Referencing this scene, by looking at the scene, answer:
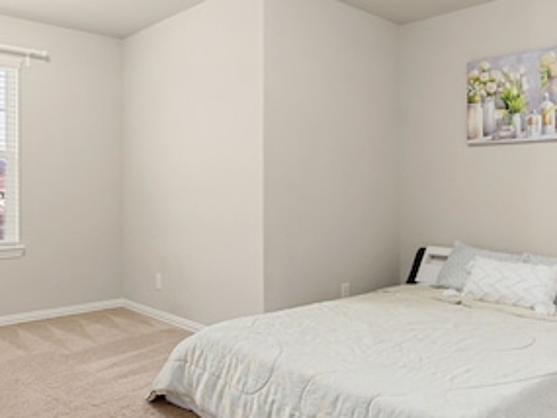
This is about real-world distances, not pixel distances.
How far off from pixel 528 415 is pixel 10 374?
284 cm

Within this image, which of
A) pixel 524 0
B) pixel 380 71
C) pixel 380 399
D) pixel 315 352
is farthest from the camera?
pixel 380 71

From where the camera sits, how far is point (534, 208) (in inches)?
142

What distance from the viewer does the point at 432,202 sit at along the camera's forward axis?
422cm

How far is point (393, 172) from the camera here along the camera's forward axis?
14.6 feet

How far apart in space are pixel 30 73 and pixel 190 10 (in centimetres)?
143

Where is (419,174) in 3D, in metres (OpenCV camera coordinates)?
(1.13, -0.27, 4.32)

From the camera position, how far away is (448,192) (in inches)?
162

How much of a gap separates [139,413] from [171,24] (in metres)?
3.00

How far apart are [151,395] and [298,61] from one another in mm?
2268

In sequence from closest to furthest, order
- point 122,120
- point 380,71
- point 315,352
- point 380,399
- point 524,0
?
point 380,399 → point 315,352 → point 524,0 → point 380,71 → point 122,120

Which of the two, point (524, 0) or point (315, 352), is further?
point (524, 0)

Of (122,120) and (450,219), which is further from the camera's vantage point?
(122,120)

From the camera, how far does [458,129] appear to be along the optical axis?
13.2ft

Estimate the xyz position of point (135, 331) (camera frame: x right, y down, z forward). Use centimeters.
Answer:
(-105, 91, 425)

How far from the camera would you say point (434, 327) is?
2.66m

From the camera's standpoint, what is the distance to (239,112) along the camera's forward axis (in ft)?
12.4

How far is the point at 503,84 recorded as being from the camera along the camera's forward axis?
371 centimetres

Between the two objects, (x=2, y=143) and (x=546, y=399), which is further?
(x=2, y=143)

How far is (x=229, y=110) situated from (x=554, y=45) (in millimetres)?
2191

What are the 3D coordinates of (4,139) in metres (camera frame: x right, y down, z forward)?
(-2.15, -0.55, 4.56)

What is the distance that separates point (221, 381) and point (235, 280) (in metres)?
1.45

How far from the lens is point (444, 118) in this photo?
4.12m
